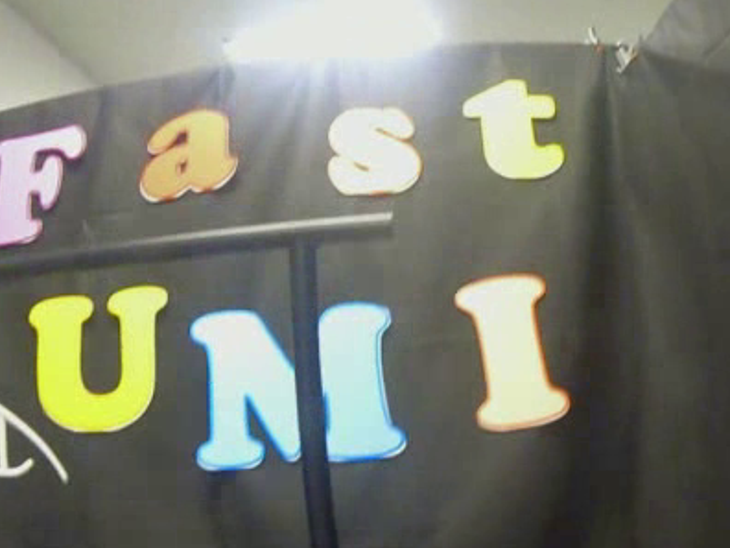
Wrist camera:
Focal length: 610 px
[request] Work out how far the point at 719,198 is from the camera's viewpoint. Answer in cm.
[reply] 74 cm from the camera.
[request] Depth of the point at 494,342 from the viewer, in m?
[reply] That's 0.98 m.
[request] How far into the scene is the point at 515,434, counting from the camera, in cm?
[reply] It's roughly 92 cm from the lens.
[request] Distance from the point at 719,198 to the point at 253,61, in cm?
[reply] They're about 105 cm apart.
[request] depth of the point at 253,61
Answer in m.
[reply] It's about 1.29 m away.
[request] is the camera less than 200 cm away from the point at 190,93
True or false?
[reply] true
